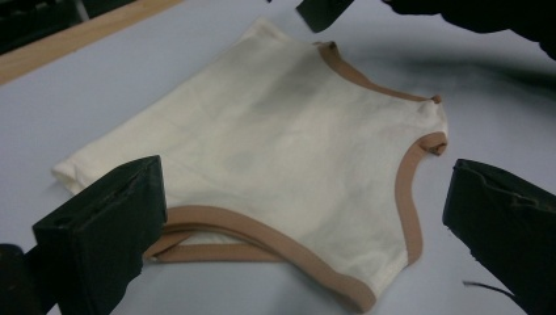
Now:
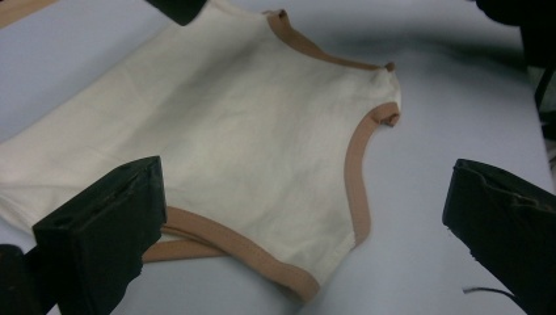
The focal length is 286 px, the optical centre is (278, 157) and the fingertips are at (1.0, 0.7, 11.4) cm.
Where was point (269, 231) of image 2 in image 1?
[326, 243]
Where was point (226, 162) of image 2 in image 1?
[284, 175]
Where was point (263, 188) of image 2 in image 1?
[319, 203]
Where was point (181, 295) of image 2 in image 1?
[242, 296]
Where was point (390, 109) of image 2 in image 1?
[437, 138]
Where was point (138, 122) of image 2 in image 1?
[203, 134]
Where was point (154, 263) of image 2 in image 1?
[215, 263]
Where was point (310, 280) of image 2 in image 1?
[367, 291]
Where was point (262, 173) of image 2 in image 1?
[318, 189]
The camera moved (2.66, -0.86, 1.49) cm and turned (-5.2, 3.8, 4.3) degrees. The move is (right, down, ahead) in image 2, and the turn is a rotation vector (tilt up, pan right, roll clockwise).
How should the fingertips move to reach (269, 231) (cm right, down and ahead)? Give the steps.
In image 1: (326, 243)
Lens distortion: small
With the camera's turn undone = (326, 243) rotated by (5.2, -3.8, -4.3) degrees = (311, 212)
Parallax in x = 311 − 269 = 42 px
Pixels from centre = 311 − 278 = 33 px
Depth = (focal length × move right − pixels from centre × move ahead) / parallax = (286 × 2.66 − 33 × 1.49) / 42 = (760.76 − 49.17) / 42 = 711.59 / 42 = 16.9 cm
Right of the camera = (x − centre x) × depth / focal length = (269 − 278) × 16.9 / 286 = -0.5 cm
Down from the camera = (y − centre y) × depth / focal length = (231 − 157) × 16.9 / 286 = 4.4 cm
From the fingertips = (right, down, depth) − fingertips = (-0.5, 4.4, 16.9) − (1.0, 0.7, 11.4) = (-1.5, 3.7, 5.5) cm
Between the fingers? no
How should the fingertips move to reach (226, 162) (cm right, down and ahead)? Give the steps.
In image 1: (284, 175)
Lens distortion: small
With the camera's turn undone = (284, 175) rotated by (5.2, -3.8, -4.3) degrees = (265, 149)
Parallax in x = 265 − 226 = 39 px
Pixels from centre = 265 − 278 = -13 px
Depth = (focal length × move right − pixels from centre × move ahead) / parallax = (286 × 2.66 − (-13) × 1.49) / 39 = (760.76 − (-19.37)) / 39 = 780.13 / 39 = 20.0 cm
Right of the camera = (x − centre x) × depth / focal length = (226 − 278) × 20.0 / 286 = -3.6 cm
Down from the camera = (y − centre y) × depth / focal length = (162 − 157) × 20.0 / 286 = 0.3 cm
From the fingertips = (right, down, depth) − fingertips = (-3.6, 0.3, 20.0) − (1.0, 0.7, 11.4) = (-4.6, -0.4, 8.6) cm
Between the fingers? no
